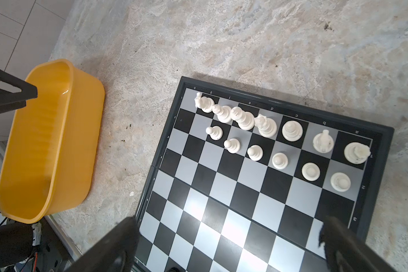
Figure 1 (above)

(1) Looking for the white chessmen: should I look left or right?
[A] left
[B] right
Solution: B
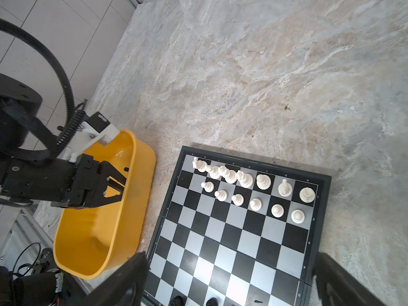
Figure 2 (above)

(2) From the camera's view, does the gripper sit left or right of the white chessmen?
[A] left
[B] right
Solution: A
